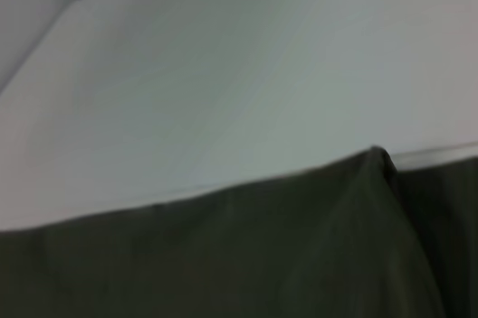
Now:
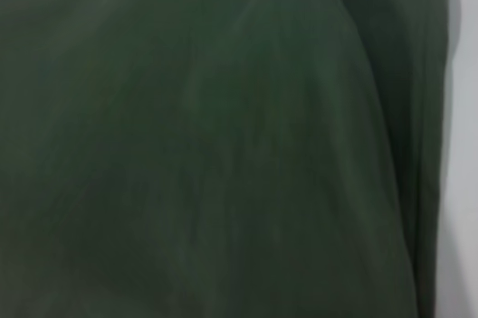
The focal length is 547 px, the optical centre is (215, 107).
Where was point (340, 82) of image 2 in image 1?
[410, 278]
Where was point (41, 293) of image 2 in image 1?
out of view
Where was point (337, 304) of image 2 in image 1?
out of view
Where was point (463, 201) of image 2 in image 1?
out of view
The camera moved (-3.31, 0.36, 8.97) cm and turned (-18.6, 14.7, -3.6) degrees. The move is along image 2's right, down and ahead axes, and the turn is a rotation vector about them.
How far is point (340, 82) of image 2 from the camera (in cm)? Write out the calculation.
Same point in image 1: (410, 278)
Lens distortion: small
Corrected for the turn = (410, 278) rotated by (18.6, -14.7, 3.6) degrees = (251, 97)
Shift in x = 251 - 340 = -89 px
Pixels from centre = 251 - 215 = 36 px
Depth = (focal length * move right - pixels from centre * move ahead) / shift = (547 * (-3.31) - 36 * 8.97) / (-89) = (-1810.57 - 322.92) / (-89) = -2133.49 / (-89) = 24.0 cm
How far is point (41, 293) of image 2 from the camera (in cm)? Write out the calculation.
Same point in image 1: out of view, so can't triangulate
Depth ≈ 25.2 cm
